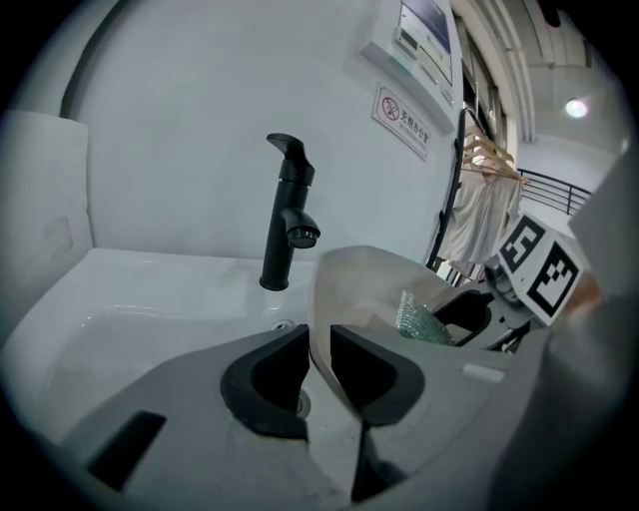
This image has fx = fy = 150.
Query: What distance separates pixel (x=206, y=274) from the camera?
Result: Approx. 7.7 inches.
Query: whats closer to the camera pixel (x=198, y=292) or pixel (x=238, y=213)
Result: Pixel (x=198, y=292).
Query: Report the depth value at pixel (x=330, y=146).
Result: Approx. 10.7 inches.
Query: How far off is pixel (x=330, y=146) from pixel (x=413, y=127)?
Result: Approx. 11.9 inches.
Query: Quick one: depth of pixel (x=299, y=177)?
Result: Approx. 6.4 inches.
